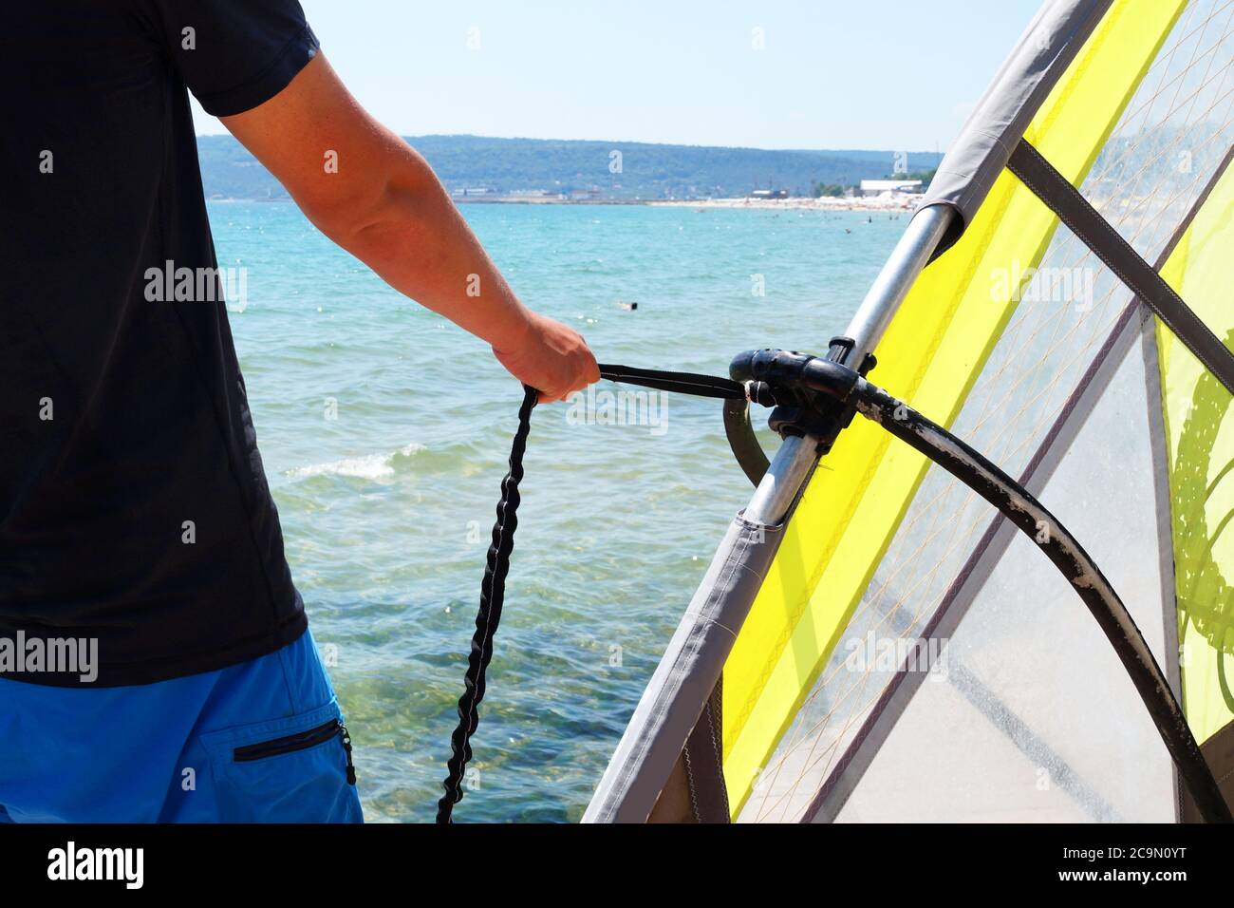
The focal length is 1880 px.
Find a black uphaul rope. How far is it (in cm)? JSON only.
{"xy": [504, 550], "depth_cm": 212.8}
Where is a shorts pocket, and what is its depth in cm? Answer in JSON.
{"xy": [285, 769], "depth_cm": 205.1}
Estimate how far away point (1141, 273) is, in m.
2.22
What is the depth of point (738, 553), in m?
1.99
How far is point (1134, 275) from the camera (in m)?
2.22
